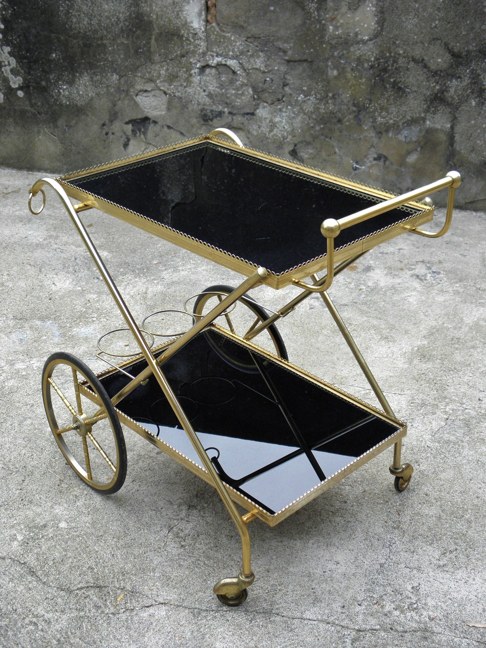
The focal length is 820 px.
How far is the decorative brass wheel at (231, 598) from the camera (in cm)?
152.4
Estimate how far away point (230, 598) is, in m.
1.516
